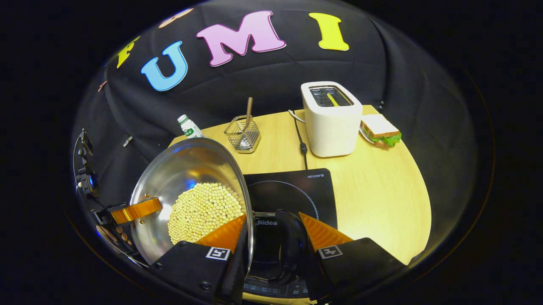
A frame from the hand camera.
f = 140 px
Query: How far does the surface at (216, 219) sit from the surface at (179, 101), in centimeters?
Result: About 83.1 cm apart.
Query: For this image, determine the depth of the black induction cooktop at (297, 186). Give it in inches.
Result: I'd say 10.8 in.
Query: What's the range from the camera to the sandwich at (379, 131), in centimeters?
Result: Looks like 29.5 cm.
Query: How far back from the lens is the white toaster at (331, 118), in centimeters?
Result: Looks like 25.1 cm.
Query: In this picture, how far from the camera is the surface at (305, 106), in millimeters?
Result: That's 324 mm.
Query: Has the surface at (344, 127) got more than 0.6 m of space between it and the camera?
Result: No.
